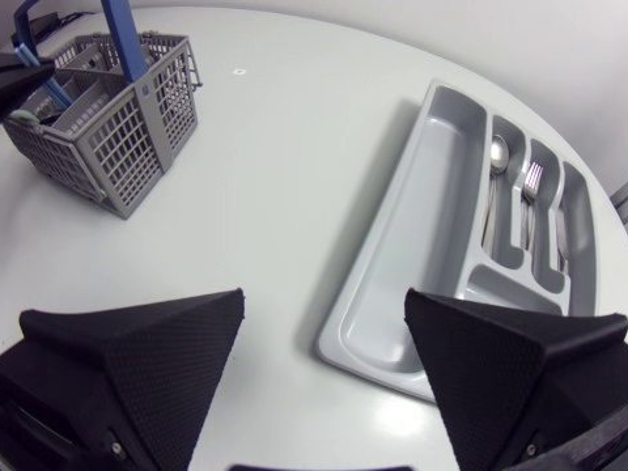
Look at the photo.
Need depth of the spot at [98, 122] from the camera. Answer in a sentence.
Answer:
The camera is 163 mm from the spot at [98, 122].
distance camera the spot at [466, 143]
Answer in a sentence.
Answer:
It's about 353 mm away.
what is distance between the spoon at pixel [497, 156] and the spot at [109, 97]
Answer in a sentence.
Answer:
The distance is about 450 mm.
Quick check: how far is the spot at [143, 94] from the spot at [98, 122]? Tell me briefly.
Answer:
About 46 mm.
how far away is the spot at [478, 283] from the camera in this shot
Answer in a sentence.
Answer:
It's roughly 240 mm from the lens.
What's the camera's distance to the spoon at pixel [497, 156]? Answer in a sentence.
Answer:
I'd say 327 mm.
